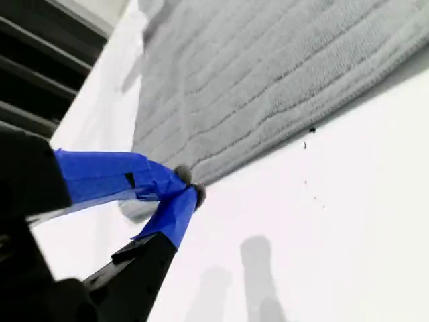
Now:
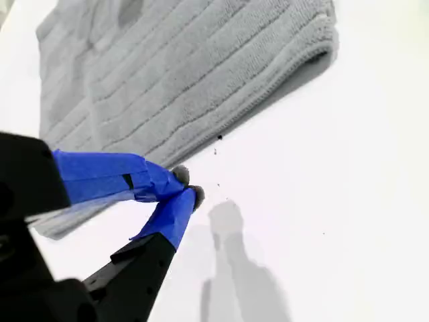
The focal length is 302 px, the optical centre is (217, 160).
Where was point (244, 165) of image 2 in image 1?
[341, 161]
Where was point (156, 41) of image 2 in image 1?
[252, 32]
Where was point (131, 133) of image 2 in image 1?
[217, 124]
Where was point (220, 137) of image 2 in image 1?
[313, 130]
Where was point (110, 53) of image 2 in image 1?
[205, 48]
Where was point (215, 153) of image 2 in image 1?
[304, 147]
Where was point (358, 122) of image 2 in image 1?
out of view
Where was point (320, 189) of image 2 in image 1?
out of view
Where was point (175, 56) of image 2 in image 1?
[271, 45]
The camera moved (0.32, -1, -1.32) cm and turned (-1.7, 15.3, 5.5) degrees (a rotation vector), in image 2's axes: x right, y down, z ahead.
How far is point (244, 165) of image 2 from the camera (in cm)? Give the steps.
Match in image 1: (341, 161)
Lens distortion: small
With the camera's turn undone = (341, 161) rotated by (1.7, -15.3, -5.5) degrees = (254, 145)
Shift in y = 145 - 165 = -20 px
Pixels from centre = 145 - 160 = -15 px
Depth = (focal length * move down - pixels from centre * move ahead) / shift = (302 * (-1) - (-15) * (-1.32)) / (-20) = (-302 - 19.8) / (-20) = -321.8 / (-20) = 16.1 cm
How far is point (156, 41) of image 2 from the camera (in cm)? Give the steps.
Match in image 1: (252, 32)
Lens distortion: small
With the camera's turn undone = (252, 32) rotated by (1.7, -15.3, -5.5) degrees = (158, 21)
Shift in y = 21 - 41 = -20 px
Pixels from centre = 21 - 160 = -139 px
Depth = (focal length * move down - pixels from centre * move ahead) / shift = (302 * (-1) - (-139) * (-1.32)) / (-20) = (-302 - 183.48) / (-20) = -485.48 / (-20) = 24.3 cm
